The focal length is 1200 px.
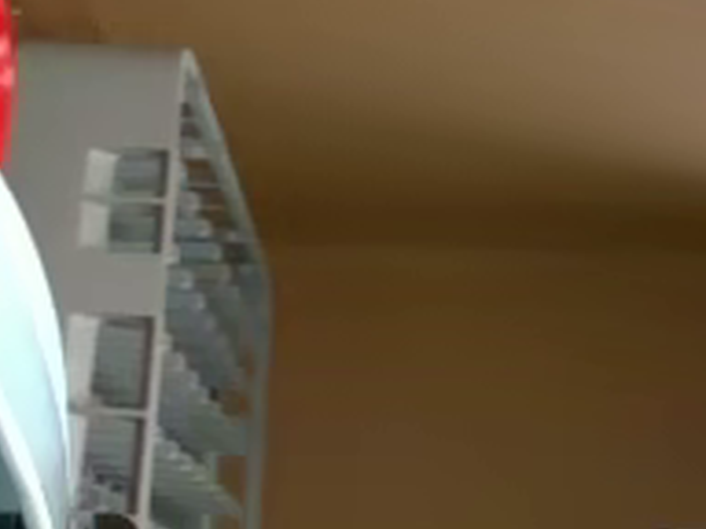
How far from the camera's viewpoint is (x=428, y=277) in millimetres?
1239

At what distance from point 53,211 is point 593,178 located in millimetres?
603

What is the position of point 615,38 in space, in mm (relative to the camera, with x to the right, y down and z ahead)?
(176, -158, 878)

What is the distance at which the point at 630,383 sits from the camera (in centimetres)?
120.5

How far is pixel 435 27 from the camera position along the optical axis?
0.858 m

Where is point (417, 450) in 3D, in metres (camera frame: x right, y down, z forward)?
(0.053, 0.172, 1.186)

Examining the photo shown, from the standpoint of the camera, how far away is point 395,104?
3.178ft

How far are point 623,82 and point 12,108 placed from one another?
0.493m

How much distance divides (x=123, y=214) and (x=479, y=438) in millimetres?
632

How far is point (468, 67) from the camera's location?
91.2 cm

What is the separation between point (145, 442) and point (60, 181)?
14.8 cm

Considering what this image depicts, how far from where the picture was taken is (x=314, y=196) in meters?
1.136

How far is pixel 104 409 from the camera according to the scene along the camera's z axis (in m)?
0.607

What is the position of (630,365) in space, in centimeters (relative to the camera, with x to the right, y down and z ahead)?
(24.6, 9.0, 121.2)

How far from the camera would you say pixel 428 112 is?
983 millimetres

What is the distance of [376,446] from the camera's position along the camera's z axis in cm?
118.5
